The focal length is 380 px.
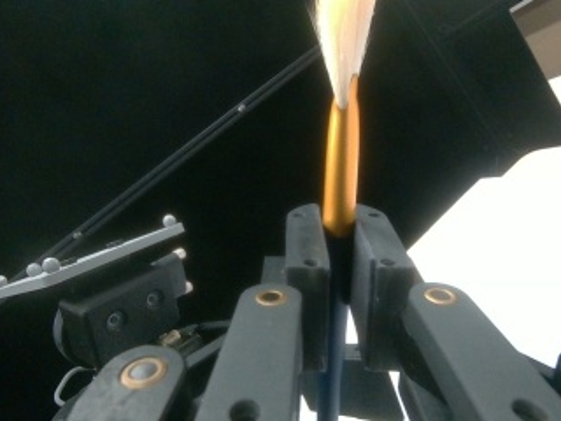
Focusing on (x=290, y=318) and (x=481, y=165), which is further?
(x=481, y=165)

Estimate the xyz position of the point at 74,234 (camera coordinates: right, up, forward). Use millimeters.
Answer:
(-589, -68, 1117)

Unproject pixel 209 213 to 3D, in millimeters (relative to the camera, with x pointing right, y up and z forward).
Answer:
(-220, -8, 1205)

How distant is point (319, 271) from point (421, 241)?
50.2 centimetres

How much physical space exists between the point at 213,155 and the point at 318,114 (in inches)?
14.71

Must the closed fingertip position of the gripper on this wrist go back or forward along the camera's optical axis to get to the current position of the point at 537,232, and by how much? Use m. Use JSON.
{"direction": "forward", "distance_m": 0.272}

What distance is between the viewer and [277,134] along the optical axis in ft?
4.075

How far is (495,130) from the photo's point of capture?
1329 millimetres

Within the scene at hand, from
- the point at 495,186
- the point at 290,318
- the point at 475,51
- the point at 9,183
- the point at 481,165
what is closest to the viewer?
the point at 290,318

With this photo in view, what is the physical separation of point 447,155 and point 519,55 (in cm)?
38.2

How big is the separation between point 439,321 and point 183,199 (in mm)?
1176

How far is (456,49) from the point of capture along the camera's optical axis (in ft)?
4.110

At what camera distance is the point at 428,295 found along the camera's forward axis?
6.8cm

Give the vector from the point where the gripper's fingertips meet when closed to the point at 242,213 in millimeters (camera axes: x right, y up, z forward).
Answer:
(-132, -2, 1114)

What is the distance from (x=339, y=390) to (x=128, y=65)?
1228mm

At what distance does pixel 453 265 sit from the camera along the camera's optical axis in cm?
43.7

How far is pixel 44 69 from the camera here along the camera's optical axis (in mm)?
1086

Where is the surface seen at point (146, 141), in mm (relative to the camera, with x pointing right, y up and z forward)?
(-401, 208, 1163)

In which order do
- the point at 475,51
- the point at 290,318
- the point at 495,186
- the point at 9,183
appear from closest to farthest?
the point at 290,318 < the point at 495,186 < the point at 9,183 < the point at 475,51

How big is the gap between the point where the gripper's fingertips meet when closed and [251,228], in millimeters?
1128

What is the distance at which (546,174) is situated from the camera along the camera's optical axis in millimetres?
482

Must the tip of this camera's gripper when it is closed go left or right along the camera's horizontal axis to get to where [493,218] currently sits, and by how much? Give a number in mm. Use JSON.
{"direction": "right", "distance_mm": 250}

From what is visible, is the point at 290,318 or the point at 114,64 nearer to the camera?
the point at 290,318

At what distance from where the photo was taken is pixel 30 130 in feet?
3.567

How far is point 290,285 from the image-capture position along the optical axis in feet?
0.251

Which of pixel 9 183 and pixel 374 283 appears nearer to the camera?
pixel 374 283

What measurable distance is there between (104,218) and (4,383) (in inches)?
20.97
